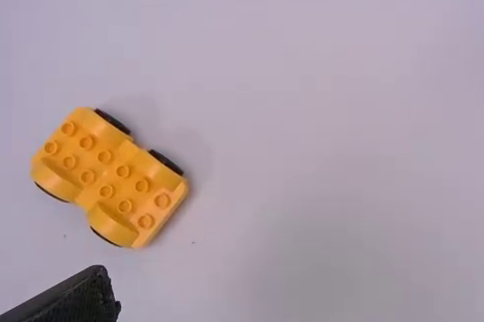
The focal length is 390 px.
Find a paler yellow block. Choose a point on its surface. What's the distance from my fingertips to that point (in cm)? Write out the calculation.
Where the fingertips would meet: at (303, 286), depth ≈ 9.5 cm
Paler yellow block: at (130, 188), depth ≈ 24.8 cm
Forward = object depth - fingertip depth = 24.8 - 9.5 = 15.3 cm
Right of the fingertips ≈ -10.9 cm
Down from the fingertips ≈ -0.6 cm
Total distance = √(forward² + right² + down²) = √(15.3² + (-10.9)² + (-0.6)²) = 18.8 cm
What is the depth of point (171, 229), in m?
0.26
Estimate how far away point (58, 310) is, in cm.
7.5
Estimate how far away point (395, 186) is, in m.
0.27
